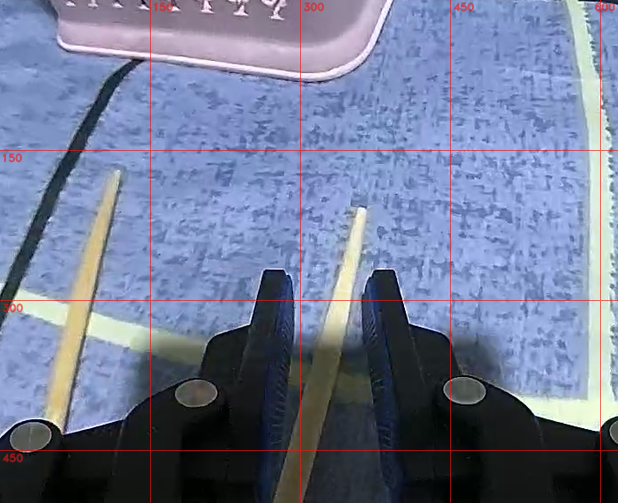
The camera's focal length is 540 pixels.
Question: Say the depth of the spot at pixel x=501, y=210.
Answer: ~14.1 centimetres

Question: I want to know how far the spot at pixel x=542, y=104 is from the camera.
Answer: ~15.4 centimetres

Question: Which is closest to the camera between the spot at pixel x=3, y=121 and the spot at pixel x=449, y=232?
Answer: the spot at pixel x=449, y=232

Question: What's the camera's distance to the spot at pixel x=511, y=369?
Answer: ~12.2 centimetres

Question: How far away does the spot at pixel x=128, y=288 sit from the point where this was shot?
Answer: ~14.8 centimetres

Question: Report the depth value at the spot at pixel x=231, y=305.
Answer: ~14.1 centimetres

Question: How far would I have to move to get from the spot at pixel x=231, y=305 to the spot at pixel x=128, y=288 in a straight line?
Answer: ~3.2 centimetres

